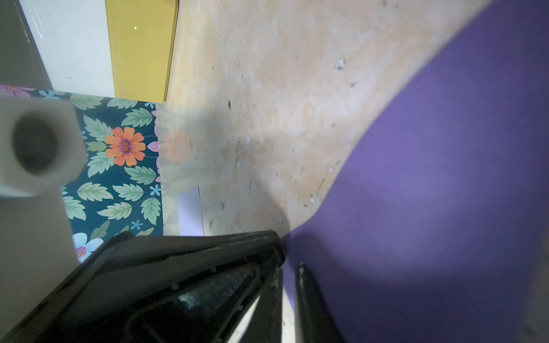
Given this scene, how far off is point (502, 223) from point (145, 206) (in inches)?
28.84

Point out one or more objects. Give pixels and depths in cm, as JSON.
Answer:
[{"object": "paper", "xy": [431, 193], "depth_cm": 5.5}]

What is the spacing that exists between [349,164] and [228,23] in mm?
145

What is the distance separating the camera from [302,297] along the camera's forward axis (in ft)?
0.241

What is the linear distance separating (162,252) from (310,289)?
0.221ft

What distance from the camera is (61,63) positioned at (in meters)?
0.267

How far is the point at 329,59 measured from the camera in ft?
0.261

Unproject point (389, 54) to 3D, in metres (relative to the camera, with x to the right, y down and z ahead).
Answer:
(0.034, -0.034, 0.062)

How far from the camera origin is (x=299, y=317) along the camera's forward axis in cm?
7.1

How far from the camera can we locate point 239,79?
14.0cm

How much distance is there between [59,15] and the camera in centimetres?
22.9

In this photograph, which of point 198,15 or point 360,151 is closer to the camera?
point 360,151

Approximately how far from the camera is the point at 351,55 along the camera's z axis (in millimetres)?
72

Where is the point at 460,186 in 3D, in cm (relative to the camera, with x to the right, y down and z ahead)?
(4.6, 0.5, 5.0)

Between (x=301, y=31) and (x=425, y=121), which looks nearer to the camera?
(x=425, y=121)

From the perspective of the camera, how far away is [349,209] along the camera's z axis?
0.242 ft

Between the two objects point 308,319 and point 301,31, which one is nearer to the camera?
point 308,319

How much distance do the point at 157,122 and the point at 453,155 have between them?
22.54 inches
